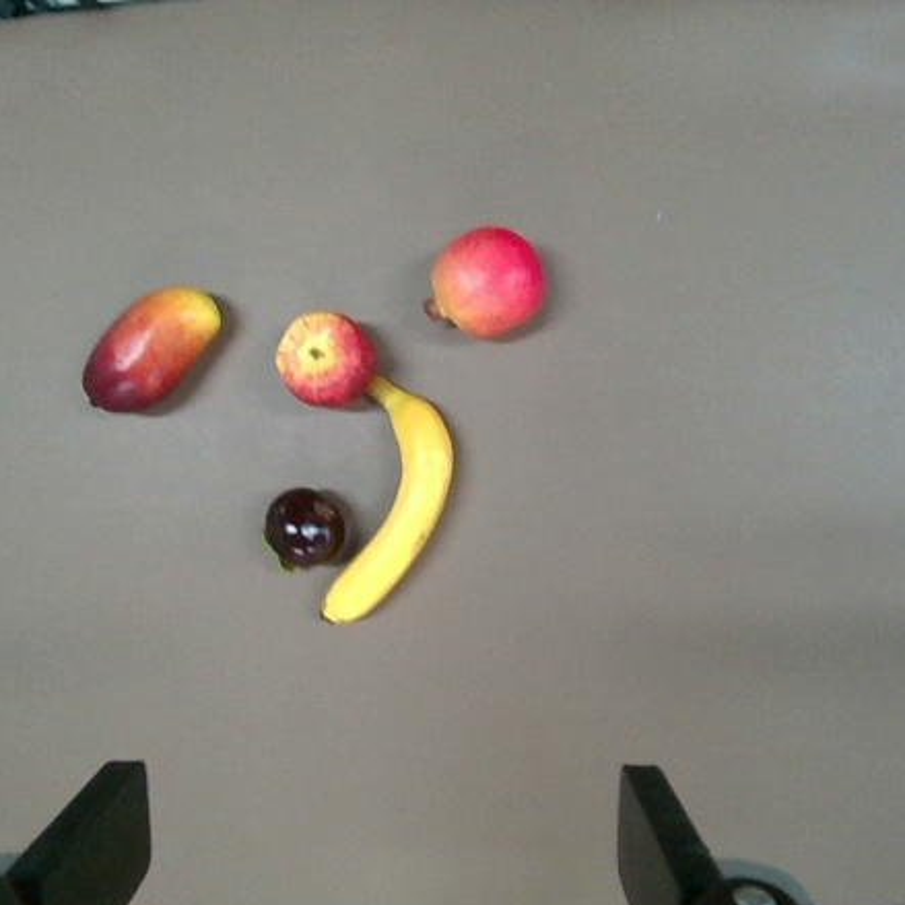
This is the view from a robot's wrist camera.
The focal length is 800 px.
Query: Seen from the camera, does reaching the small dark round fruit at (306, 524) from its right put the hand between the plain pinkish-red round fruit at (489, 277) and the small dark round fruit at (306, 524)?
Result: Yes
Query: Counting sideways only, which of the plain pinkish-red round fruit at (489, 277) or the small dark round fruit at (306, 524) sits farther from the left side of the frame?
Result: The plain pinkish-red round fruit
